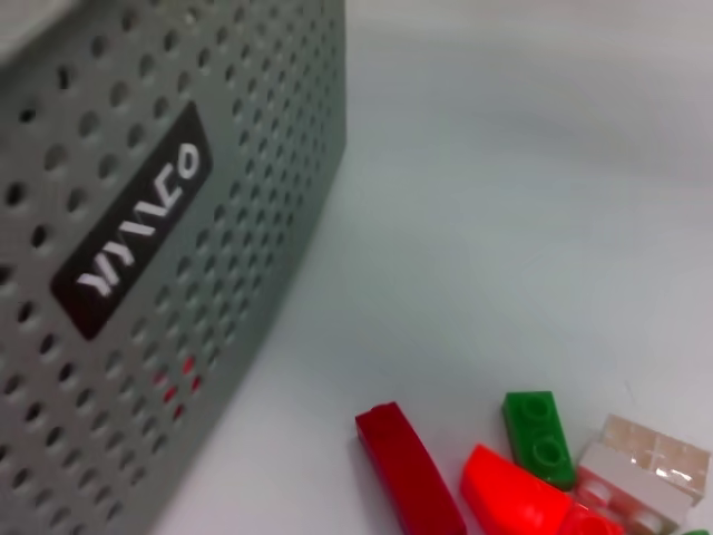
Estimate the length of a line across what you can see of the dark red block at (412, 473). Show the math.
Physical span ≈ 1.6 cm
Edges: (386, 487), (434, 463)
Span in pixels = √((434 − 386)² + (487 − 463)²) = 54 px
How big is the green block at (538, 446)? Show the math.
Physical span ≈ 3.0 cm
Edges: (523, 393), (549, 483)
Span in pixels = √((549 − 523)² + (483 − 393)²) = 94 px
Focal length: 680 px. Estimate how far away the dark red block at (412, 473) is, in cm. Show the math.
Depth = focal length × physical span / span in pixels = 680 × 1.6 / 54 = 20.1 cm
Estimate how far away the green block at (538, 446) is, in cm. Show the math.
Depth = focal length × physical span / span in pixels = 680 × 3.0 / 94 = 21.7 cm
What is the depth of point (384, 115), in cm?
33.8
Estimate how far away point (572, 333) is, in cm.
25.0
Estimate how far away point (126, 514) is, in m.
0.180
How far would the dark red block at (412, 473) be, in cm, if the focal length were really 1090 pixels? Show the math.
Depth = focal length × physical span / span in pixels = 1090 × 1.6 / 54 = 32.3 cm
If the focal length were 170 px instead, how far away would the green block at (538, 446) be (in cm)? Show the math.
Depth = focal length × physical span / span in pixels = 170 × 3.0 / 94 = 5.4 cm
